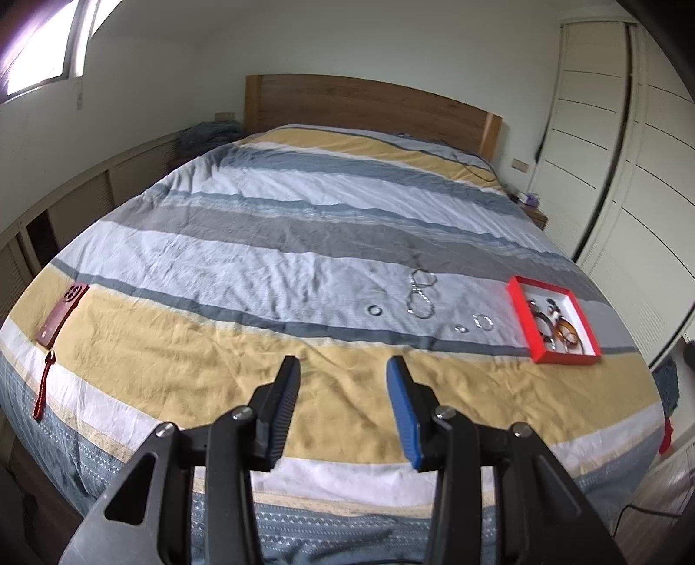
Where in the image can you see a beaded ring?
[483,322]

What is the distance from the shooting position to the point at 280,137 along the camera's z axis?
1294 millimetres

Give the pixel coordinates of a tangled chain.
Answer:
(420, 296)

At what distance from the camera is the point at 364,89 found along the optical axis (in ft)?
4.634

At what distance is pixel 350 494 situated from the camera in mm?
212

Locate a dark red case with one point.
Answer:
[61, 313]

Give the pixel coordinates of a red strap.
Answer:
[42,391]

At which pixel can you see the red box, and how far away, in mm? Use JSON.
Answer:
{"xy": [565, 359], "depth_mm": 364}

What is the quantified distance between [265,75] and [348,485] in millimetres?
2118

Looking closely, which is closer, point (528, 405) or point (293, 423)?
point (293, 423)

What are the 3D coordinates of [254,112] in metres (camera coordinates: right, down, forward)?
(-0.640, -1.290, 1.514)

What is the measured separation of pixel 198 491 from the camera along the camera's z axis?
0.178 meters

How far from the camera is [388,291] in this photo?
461 mm

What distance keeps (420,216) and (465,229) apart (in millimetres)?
148

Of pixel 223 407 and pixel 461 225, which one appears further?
pixel 461 225

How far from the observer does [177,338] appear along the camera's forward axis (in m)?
0.318

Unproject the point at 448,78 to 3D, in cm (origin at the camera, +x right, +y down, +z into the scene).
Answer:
(73.8, -150.3, 131.1)

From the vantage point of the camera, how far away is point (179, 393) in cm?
26.4

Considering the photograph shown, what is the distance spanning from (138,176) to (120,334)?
4.824ft

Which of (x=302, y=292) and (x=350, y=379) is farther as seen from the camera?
(x=302, y=292)

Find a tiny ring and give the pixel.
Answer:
(461, 329)

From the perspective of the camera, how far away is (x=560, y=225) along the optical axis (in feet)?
4.636

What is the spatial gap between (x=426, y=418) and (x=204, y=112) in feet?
7.582
